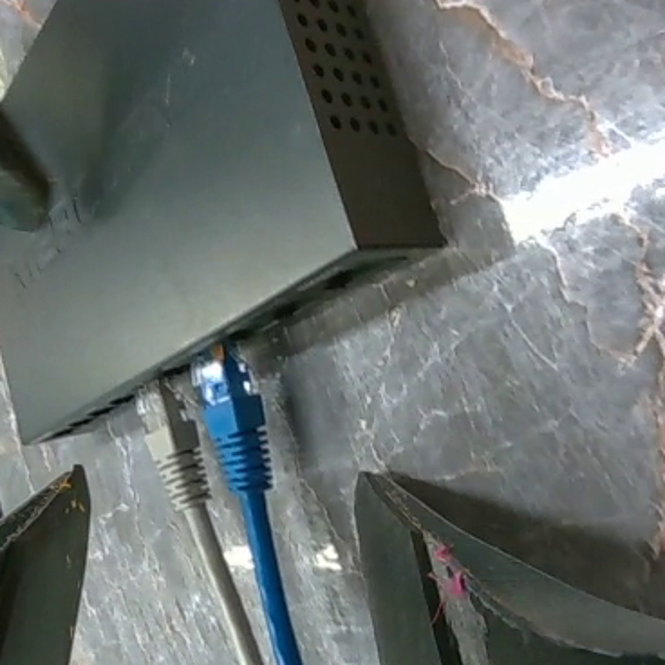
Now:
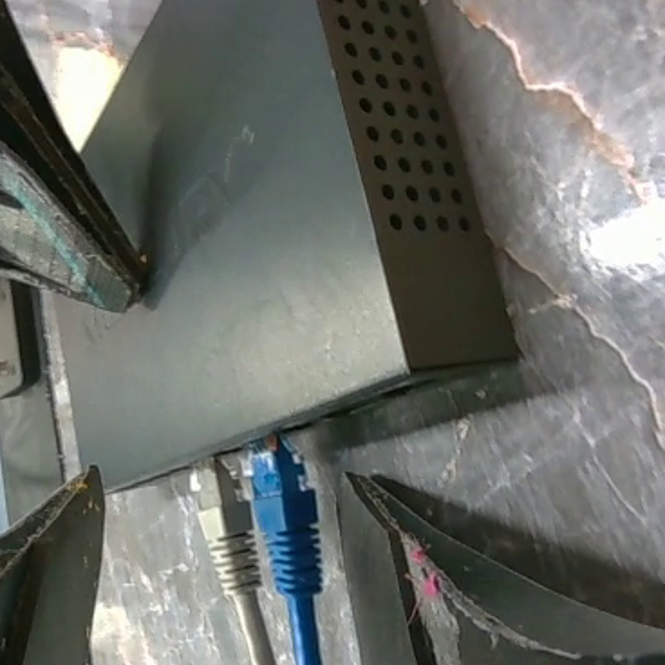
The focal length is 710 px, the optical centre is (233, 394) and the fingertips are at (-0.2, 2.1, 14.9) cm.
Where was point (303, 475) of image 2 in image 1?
[249, 382]
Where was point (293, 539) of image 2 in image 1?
[243, 440]
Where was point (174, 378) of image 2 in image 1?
[119, 304]
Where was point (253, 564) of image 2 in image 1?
[202, 479]
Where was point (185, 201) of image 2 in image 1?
[122, 129]
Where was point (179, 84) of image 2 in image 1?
[110, 20]
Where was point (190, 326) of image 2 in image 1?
[136, 251]
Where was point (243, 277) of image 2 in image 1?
[189, 194]
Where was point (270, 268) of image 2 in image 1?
[216, 181]
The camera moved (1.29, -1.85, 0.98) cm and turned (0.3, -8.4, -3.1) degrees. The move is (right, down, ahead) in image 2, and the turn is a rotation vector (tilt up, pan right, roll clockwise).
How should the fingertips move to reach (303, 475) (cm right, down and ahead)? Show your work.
Match in image 1: (249, 382)
Lens distortion: small
With the camera's turn undone = (249, 382) rotated by (-0.3, 8.4, 3.1) degrees = (355, 389)
Disparity in y = 389 - 475 = -86 px
Pixels from centre = 389 - 394 = -5 px
Depth = (focal length × move down - pixels from centre × move ahead) / disparity = (710 × (-1.85) - (-5) × 0.98) / (-86) = (-1313.5 - (-4.9)) / (-86) = -1308.6 / (-86) = 15.2 cm
Right of the camera = (x - centre x) × depth / focal length = (303 - 233) × 15.2 / 710 = 1.5 cm
Down from the camera = (y - centre y) × depth / focal length = (475 - 394) × 15.2 / 710 = 1.7 cm
Offset = (right, down, depth) - fingertips = (1.5, 1.7, 15.2) - (-0.2, 2.1, 14.9) = (1.7, -0.4, 0.3) cm
Between the fingers? yes
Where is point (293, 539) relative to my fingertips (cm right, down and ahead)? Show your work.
Match in image 1: (243, 440)
Lens distortion: small
With the camera's turn undone = (243, 440) rotated by (-0.3, 8.4, 3.1) degrees = (345, 448)
Disparity in y = 448 - 539 = -91 px
Pixels from centre = 448 - 394 = 54 px
Depth = (focal length × move down - pixels from centre × move ahead) / disparity = (710 × (-1.85) - 54 × 0.98) / (-91) = (-1313.5 - 52.92) / (-91) = -1366.42 / (-91) = 15.0 cm
Right of the camera = (x - centre x) × depth / focal length = (293 - 233) × 15.0 / 710 = 1.3 cm
Down from the camera = (y - centre y) × depth / focal length = (539 - 394) × 15.0 / 710 = 3.1 cm
Offset = (right, down, depth) - fingertips = (1.3, 3.1, 15.0) - (-0.2, 2.1, 14.9) = (1.5, 1.0, 0.1) cm
Between the fingers? yes
